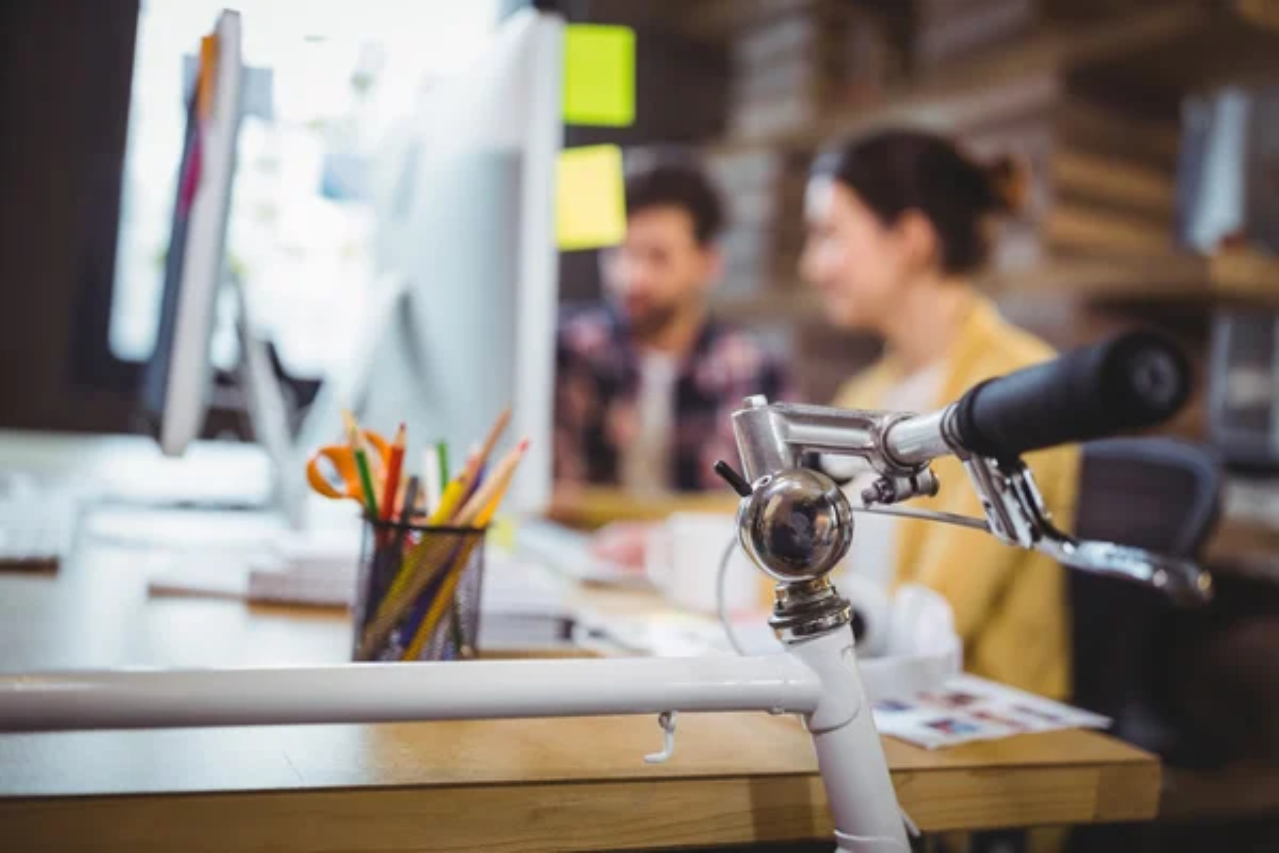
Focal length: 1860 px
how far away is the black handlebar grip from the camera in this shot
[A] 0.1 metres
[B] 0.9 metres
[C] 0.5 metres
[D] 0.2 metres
B
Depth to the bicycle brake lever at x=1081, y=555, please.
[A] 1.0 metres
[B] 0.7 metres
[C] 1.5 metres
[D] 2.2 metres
A
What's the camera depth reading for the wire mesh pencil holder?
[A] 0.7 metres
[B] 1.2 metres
B
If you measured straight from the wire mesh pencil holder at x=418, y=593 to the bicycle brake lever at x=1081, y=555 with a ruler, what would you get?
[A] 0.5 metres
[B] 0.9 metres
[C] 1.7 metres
A
